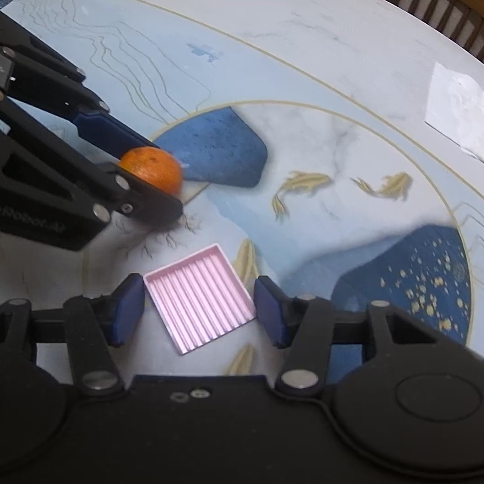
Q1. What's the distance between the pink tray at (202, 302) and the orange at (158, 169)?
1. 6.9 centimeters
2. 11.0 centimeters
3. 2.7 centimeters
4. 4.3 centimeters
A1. 1

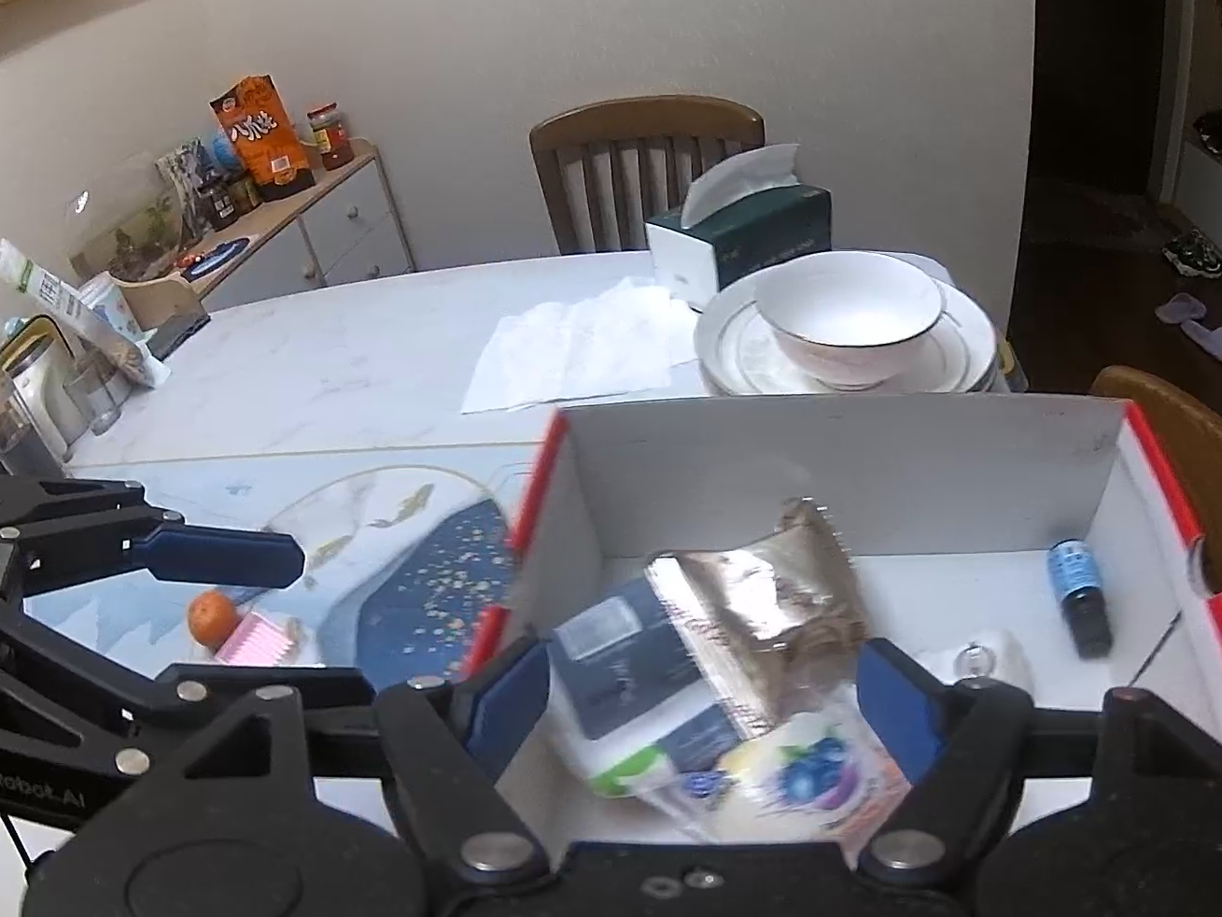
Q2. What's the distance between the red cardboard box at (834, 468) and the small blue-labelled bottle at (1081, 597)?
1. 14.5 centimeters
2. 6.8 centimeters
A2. 1

